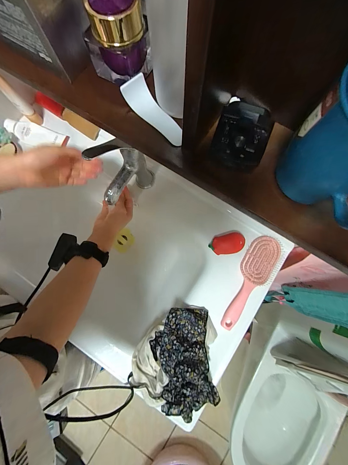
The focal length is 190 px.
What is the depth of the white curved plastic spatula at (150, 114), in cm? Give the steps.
Edges: (129, 80), (176, 147)
Real size ≈ 9.4 cm
Apparent size = √((176 - 129)² + (147 - 80)²) = 82 px
Distance = focal length · real size / apparent size = 190 · 9.4 / 82 = 21.8 cm
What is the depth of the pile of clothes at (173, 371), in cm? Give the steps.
Edges: (184, 306), (185, 423)
Real size ≈ 23.8 cm
Apparent size = √((185 - 184)² + (423 - 306)²) = 117 px
Distance = focal length · real size / apparent size = 190 · 23.8 / 117 = 38.6 cm
